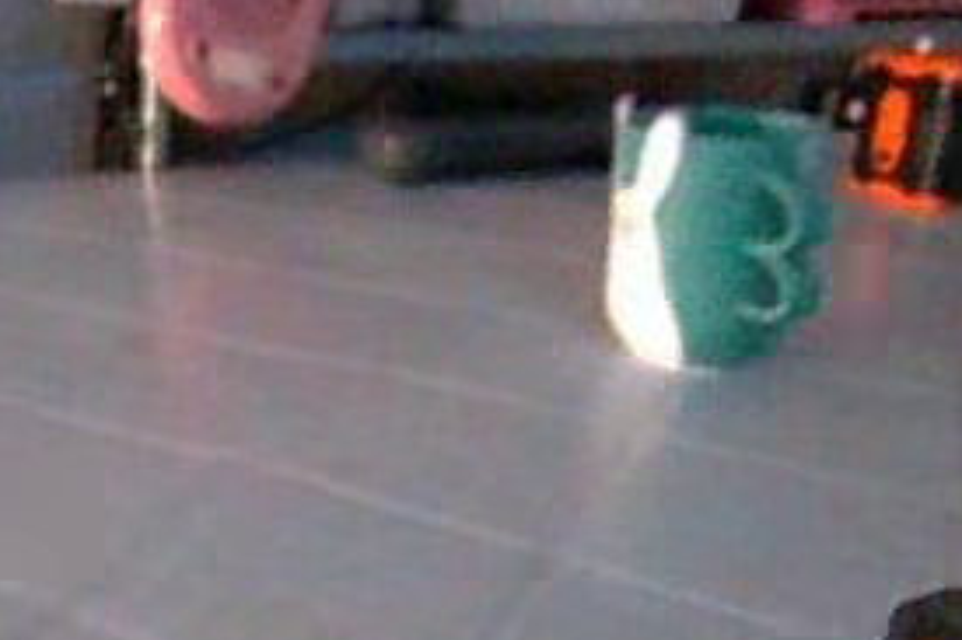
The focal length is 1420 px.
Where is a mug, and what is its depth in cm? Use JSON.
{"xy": [722, 225], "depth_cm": 51.9}
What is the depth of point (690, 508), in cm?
44.0
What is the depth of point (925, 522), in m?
0.433
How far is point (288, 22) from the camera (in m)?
0.882
